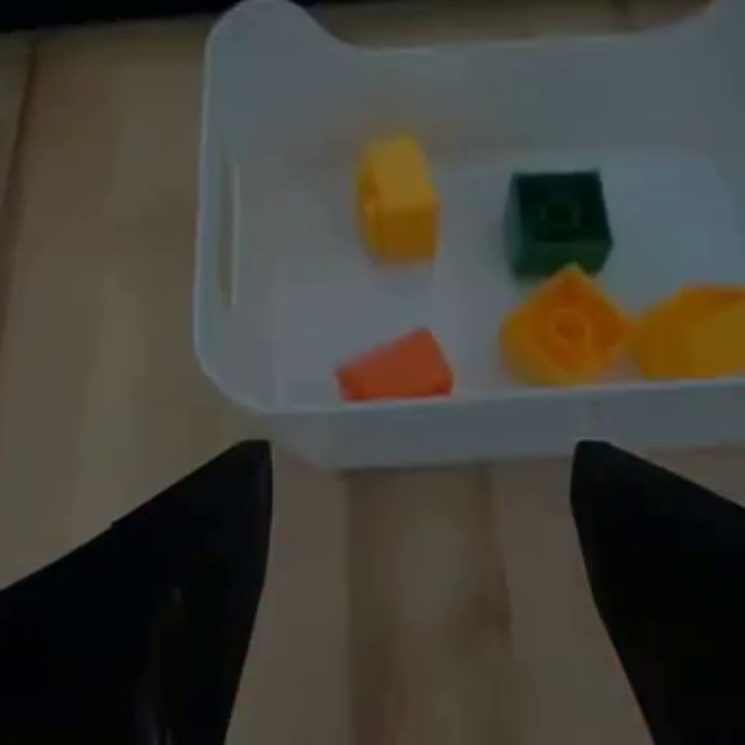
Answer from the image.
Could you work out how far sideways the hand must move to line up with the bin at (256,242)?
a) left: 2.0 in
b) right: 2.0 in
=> a
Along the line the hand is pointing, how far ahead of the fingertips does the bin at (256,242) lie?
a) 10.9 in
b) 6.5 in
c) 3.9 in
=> b
